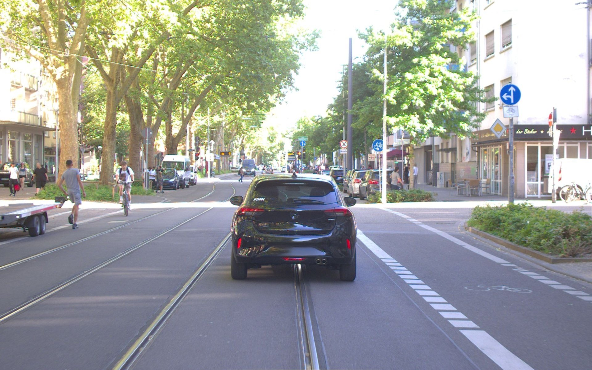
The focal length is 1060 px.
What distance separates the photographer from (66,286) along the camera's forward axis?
13.7 meters

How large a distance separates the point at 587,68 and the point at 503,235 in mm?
26616

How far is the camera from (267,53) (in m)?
63.6

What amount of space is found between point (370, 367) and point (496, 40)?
5037 centimetres

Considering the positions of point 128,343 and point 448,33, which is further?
point 448,33

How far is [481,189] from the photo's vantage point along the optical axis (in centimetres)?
5584

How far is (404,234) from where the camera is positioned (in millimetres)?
25485

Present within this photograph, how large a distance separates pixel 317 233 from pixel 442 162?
218 ft

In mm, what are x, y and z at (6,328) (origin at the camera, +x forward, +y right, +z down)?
(10159, -2763, 1403)

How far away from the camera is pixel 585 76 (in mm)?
48629

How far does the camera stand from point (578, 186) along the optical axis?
4426cm

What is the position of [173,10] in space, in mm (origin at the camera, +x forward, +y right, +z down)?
(50320, -5726, -8067)

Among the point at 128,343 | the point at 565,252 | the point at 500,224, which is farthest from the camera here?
the point at 500,224

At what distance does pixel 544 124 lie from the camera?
159 feet

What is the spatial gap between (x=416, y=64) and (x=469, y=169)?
17.9 metres

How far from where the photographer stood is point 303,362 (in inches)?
330

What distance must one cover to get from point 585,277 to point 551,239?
13.4 feet

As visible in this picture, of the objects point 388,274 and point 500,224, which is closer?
point 388,274

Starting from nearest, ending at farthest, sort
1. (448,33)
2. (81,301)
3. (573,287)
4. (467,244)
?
(81,301) < (573,287) < (467,244) < (448,33)

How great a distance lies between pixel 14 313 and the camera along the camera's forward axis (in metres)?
11.2

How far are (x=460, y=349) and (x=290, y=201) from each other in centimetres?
478

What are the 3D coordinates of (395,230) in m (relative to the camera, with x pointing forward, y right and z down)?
(26.22, 2.51, 1.22)

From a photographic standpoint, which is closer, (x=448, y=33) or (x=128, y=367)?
(x=128, y=367)
